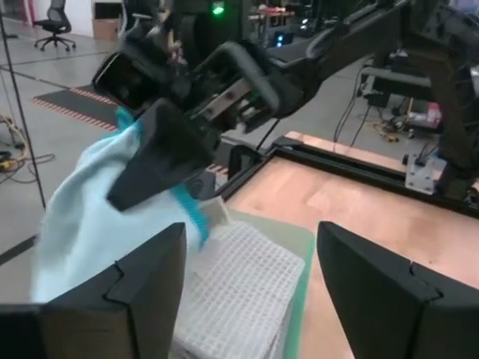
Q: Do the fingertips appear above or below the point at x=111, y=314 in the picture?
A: above
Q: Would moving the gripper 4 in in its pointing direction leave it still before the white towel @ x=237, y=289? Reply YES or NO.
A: YES
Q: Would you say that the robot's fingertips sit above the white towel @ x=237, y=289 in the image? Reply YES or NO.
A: YES
